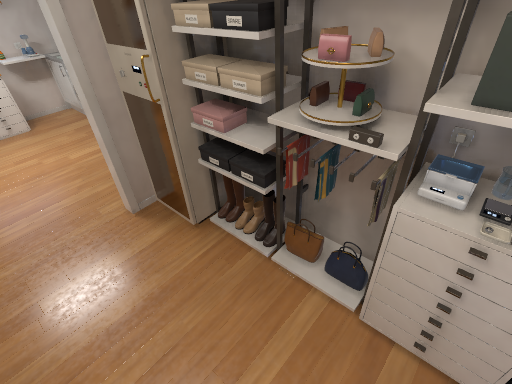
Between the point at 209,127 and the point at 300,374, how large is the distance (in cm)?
154.6

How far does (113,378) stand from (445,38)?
85.23 inches

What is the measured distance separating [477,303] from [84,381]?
6.494 ft

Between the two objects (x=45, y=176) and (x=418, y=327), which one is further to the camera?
(x=45, y=176)

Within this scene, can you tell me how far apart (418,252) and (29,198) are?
3.541 meters

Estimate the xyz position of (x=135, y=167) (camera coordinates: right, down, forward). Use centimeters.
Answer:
(-107.5, -21.9, 254.0)

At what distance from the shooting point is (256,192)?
2643 mm

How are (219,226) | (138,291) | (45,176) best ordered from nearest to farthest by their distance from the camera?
(138,291) → (219,226) → (45,176)

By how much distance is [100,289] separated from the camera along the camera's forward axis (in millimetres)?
2035

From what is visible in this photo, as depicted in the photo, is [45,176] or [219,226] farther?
[45,176]

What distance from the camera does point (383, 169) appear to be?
168.0 cm

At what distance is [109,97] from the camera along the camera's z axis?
216.0cm

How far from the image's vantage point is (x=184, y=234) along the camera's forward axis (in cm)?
243.7

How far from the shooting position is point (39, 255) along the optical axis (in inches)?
91.63

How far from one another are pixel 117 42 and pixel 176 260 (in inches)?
61.61

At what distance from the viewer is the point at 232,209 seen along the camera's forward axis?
2.529 meters

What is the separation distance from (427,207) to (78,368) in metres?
2.009

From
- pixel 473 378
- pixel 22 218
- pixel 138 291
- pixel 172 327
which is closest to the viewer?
pixel 473 378

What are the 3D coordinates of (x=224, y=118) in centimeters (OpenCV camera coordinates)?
(-19.2, -44.9, 173.8)

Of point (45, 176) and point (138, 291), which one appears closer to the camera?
point (138, 291)

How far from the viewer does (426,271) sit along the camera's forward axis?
125.9cm

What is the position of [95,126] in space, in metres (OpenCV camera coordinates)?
(-1.230, -0.502, 2.183)

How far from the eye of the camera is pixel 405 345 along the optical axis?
1.583 metres
